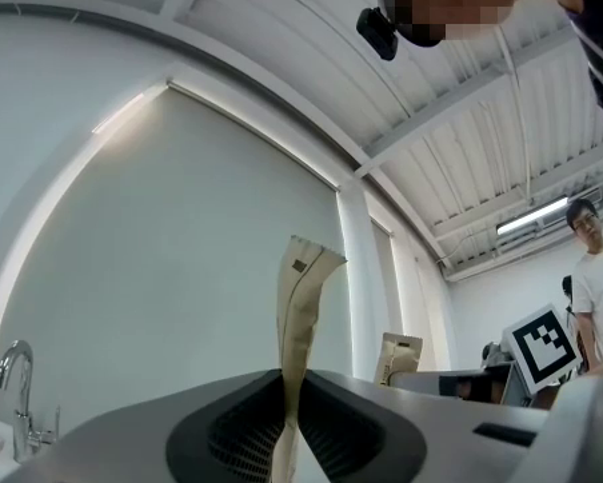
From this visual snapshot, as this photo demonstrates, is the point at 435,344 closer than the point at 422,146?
No

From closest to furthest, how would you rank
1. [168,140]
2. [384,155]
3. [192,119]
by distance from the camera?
[168,140]
[192,119]
[384,155]

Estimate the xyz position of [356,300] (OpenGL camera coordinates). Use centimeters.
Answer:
(37.4, -39.0, -128.2)

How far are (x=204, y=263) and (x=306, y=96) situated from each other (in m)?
1.572

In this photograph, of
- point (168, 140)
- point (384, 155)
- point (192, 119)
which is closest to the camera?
point (168, 140)

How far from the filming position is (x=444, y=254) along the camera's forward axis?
3.064m

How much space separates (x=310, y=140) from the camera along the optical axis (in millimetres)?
1575

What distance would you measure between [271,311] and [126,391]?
2.174 feet

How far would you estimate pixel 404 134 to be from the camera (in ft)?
5.286

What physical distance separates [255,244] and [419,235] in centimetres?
261.0

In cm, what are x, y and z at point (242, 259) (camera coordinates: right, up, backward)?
(-27.7, -8.1, -91.3)

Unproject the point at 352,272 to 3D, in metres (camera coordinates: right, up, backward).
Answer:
(0.369, -0.219, -1.408)

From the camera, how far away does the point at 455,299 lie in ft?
10.674

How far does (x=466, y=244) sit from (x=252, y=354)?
3905 mm

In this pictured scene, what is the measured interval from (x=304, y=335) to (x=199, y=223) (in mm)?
887

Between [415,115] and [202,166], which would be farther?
[415,115]

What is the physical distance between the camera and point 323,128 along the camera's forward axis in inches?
62.13

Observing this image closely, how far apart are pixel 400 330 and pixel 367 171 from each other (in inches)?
62.20

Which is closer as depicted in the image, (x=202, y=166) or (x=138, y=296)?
(x=138, y=296)

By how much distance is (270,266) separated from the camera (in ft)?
3.304

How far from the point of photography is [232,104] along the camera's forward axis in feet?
4.186

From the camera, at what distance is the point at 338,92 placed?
4.964 feet

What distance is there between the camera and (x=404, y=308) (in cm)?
198.6
